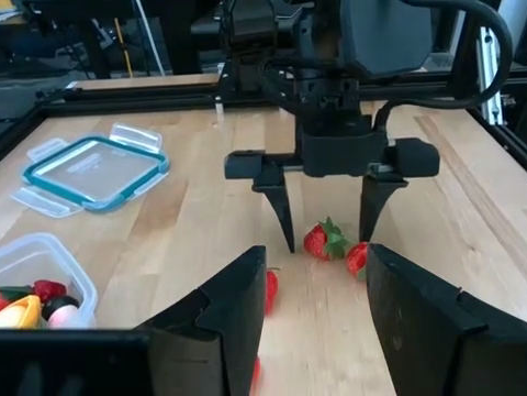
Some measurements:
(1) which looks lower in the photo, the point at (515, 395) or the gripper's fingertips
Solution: the point at (515, 395)
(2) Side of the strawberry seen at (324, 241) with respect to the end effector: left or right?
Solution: right
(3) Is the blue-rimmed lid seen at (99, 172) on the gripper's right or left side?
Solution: left
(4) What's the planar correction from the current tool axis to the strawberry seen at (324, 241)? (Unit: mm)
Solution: right by 28 millimeters and down by 90 millimeters
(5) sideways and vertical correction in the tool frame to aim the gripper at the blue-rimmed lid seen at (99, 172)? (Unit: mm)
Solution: left by 251 millimeters and down by 66 millimeters
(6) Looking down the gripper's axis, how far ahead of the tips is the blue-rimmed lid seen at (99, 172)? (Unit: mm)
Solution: approx. 351 millimeters
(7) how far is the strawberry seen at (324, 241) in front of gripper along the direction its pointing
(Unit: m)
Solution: approx. 0.197 meters
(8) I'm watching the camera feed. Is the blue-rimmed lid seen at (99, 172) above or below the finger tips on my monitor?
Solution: above
